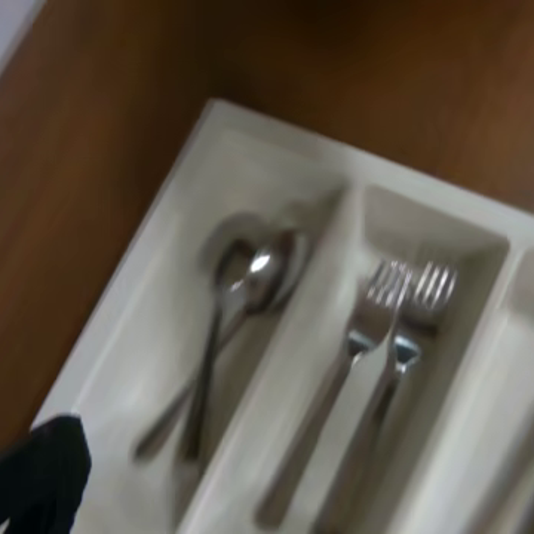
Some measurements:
Centering the claw on the handle near 273,509 means moving it 0.029 metres to the left and 0.205 metres down.
The depth of the handle near 273,509 is 0.311 metres.
